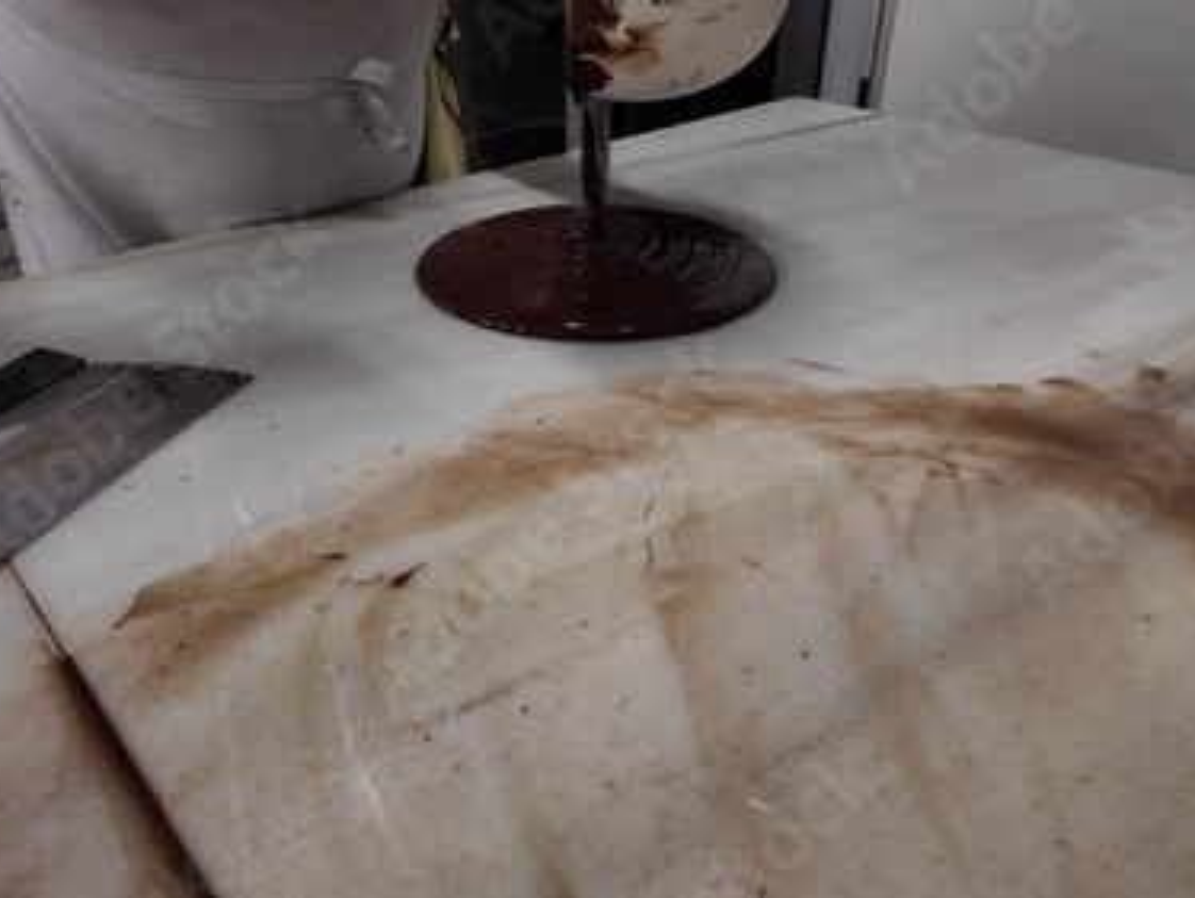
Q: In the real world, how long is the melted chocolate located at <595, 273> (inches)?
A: 12.7 inches
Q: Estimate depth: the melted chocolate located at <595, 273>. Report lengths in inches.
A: 40.4 inches
